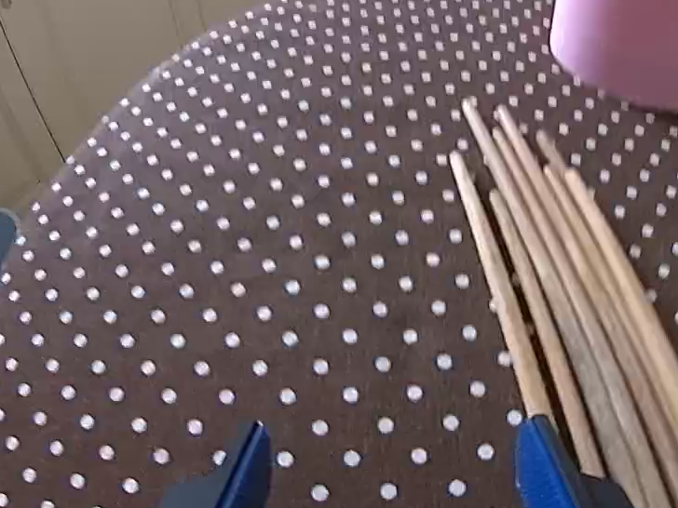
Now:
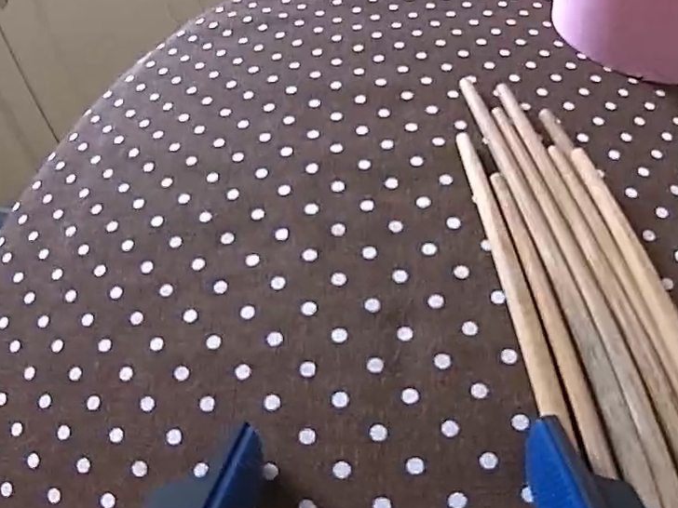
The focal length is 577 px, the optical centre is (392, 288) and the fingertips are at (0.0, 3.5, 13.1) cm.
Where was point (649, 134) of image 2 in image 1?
[638, 157]
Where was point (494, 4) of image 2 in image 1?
[496, 28]
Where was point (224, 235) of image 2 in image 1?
[241, 241]
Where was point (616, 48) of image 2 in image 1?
[609, 74]
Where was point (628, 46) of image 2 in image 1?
[621, 73]
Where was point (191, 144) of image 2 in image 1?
[208, 155]
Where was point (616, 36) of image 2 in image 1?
[610, 63]
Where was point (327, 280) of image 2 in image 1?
[339, 286]
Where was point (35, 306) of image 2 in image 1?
[58, 303]
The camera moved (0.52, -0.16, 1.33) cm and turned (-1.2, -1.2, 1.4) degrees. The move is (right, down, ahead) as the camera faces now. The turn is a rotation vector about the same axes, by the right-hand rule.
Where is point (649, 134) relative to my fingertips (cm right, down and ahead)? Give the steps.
In image 1: (638, 157)
Lens distortion: too large to triangulate
Depth ≈ 18.2 cm
Right of the camera ≈ 9.0 cm
Down from the camera ≈ -5.4 cm
Offset = (right, down, depth) - fingertips = (9.0, -5.4, 18.2) - (0.0, 3.5, 13.1) = (9.0, -8.9, 5.1) cm
Is that point where the fingertips would close? no
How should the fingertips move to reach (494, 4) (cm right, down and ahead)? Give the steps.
In image 1: (496, 28)
Lens distortion: too large to triangulate
Depth ≈ 23.5 cm
Right of the camera ≈ 4.6 cm
Down from the camera ≈ -12.9 cm
Offset = (right, down, depth) - fingertips = (4.6, -12.9, 23.5) - (0.0, 3.5, 13.1) = (4.6, -16.4, 10.4) cm
Is that point where the fingertips would close? no
